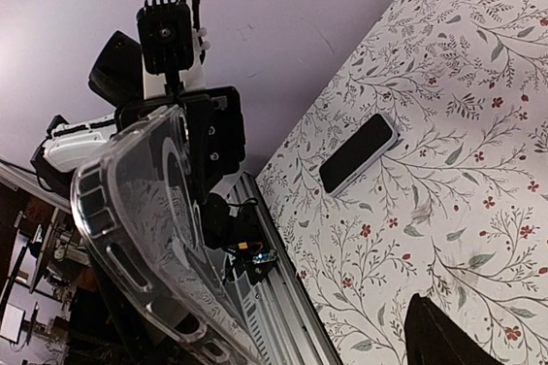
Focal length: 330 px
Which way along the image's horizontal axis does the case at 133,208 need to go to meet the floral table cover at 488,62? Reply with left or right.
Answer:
right
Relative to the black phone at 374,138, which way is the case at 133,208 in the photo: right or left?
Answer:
left
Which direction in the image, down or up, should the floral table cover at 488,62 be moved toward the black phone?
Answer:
down
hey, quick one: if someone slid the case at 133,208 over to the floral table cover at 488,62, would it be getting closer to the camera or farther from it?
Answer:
farther
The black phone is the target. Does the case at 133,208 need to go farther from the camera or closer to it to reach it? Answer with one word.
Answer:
farther
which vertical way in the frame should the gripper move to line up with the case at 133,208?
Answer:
up
